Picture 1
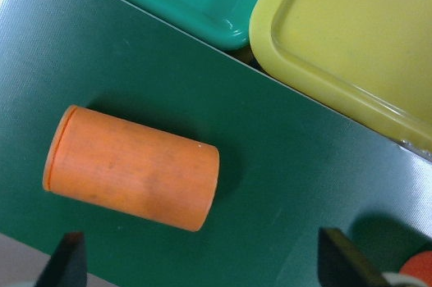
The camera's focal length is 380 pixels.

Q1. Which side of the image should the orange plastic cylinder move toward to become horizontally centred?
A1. right

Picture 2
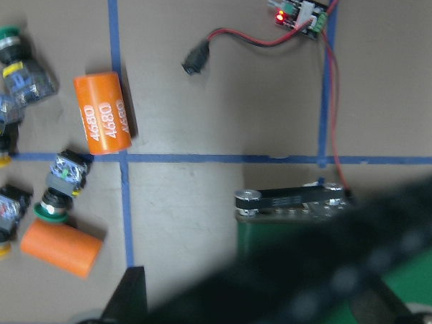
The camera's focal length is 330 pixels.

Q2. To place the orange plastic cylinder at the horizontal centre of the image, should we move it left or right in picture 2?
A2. right

